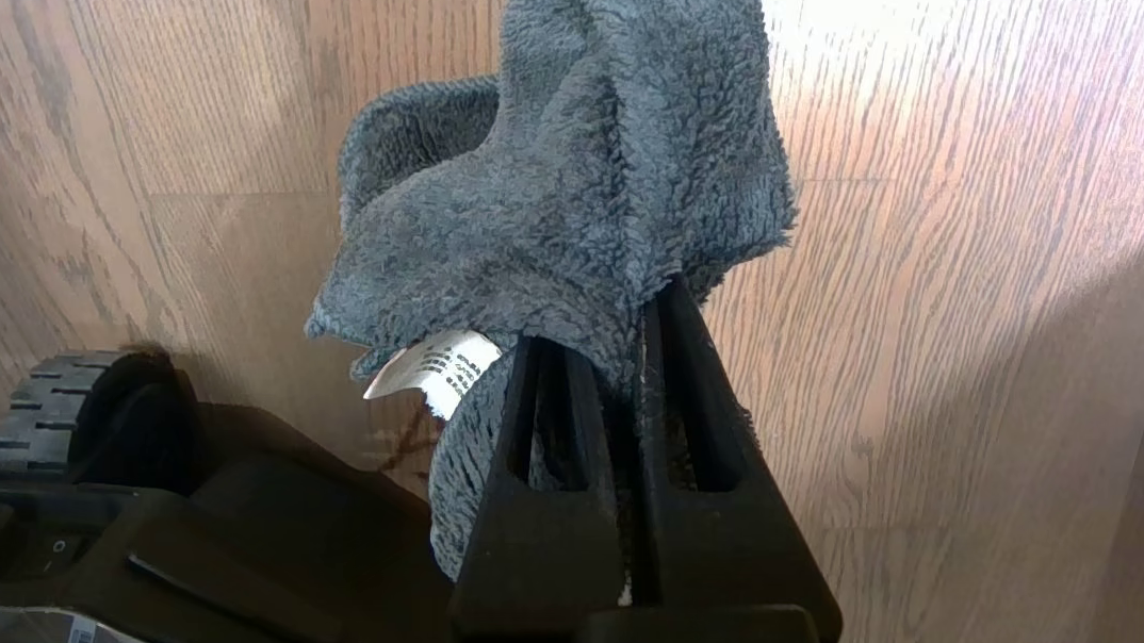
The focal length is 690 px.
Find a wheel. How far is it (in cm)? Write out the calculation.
Position in the image: (100, 425)
Edges: (10, 410), (194, 424)
Apparent size = sqrt((194 - 10)^2 + (424 - 410)^2) = 185 px
Physical size ≈ 12.3 cm
Depth = focal length * physical size / apparent size = 690 * 12.3 / 185 = 45.9 cm
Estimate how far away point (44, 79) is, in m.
0.43
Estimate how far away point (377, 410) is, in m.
0.54
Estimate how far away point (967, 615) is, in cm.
64.1
